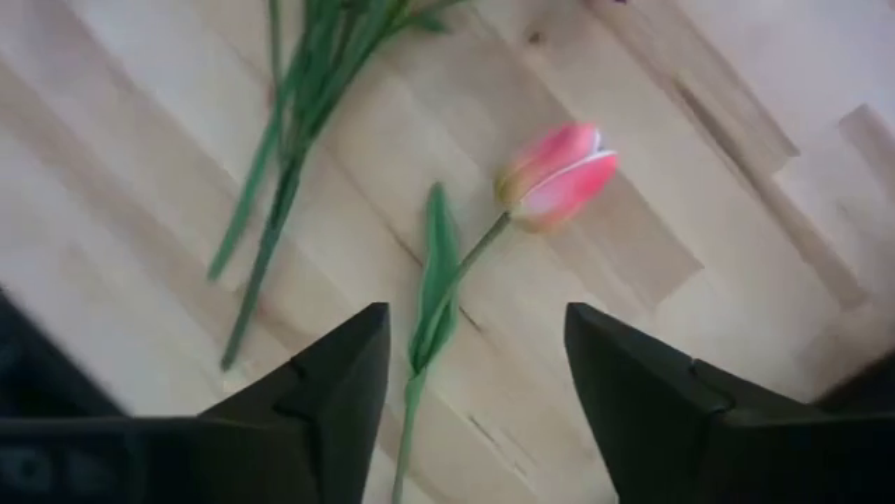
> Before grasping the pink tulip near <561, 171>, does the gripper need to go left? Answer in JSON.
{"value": false}
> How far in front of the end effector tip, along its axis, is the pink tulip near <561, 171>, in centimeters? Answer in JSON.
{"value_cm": 6.4}
